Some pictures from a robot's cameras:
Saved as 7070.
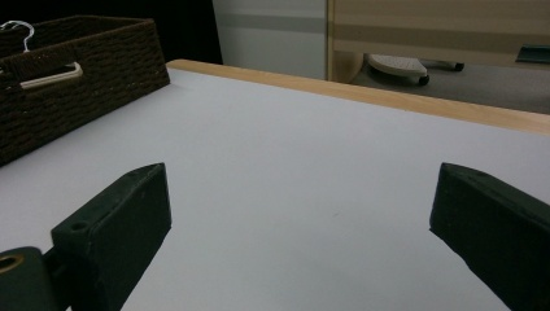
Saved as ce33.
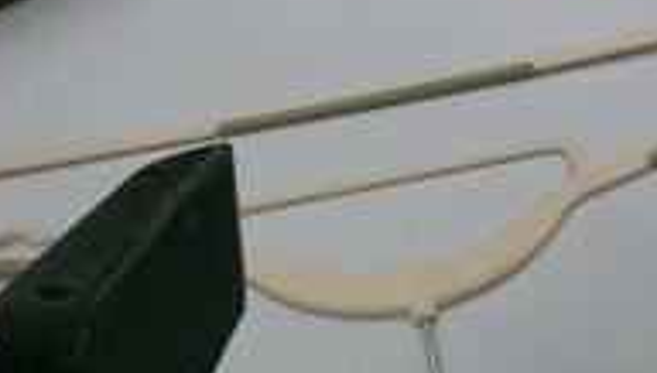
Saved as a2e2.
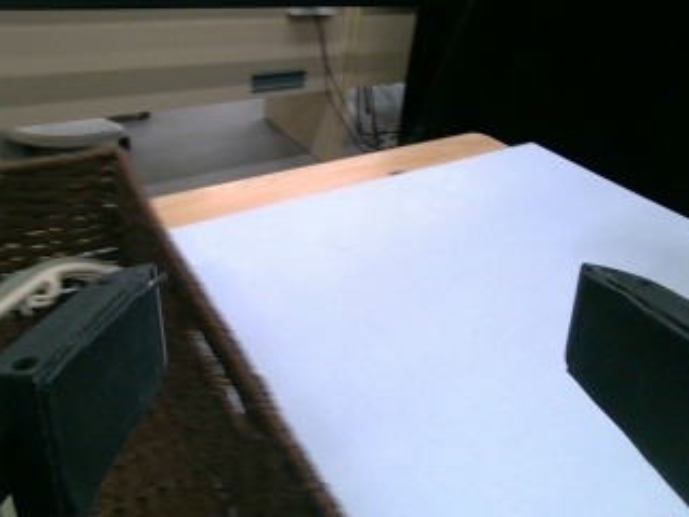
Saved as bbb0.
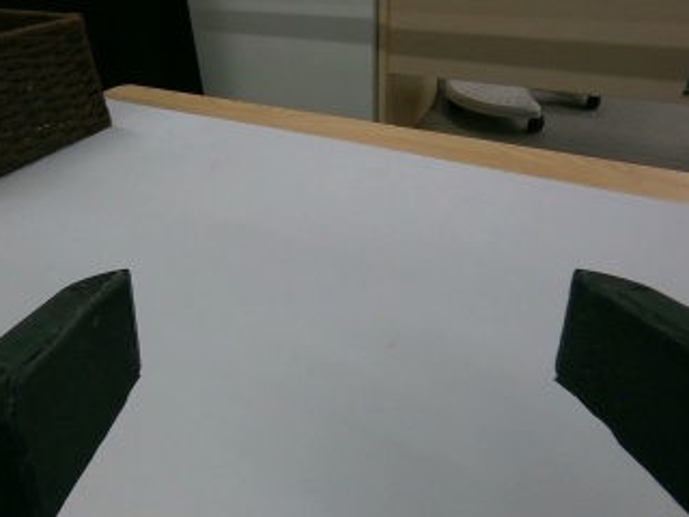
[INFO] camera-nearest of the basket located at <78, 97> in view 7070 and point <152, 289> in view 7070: Point <152, 289> in view 7070.
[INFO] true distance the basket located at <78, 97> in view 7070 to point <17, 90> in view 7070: 71 mm.
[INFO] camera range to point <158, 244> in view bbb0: 344 mm.
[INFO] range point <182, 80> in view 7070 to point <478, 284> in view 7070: 553 mm.
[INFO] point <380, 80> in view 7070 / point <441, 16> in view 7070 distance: 687 mm.
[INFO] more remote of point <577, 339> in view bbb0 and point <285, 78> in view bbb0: Point <285, 78> in view bbb0.
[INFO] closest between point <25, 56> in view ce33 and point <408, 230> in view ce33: Point <408, 230> in view ce33.
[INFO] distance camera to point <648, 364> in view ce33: 224 mm.
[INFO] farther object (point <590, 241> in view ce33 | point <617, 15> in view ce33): Point <617, 15> in view ce33.
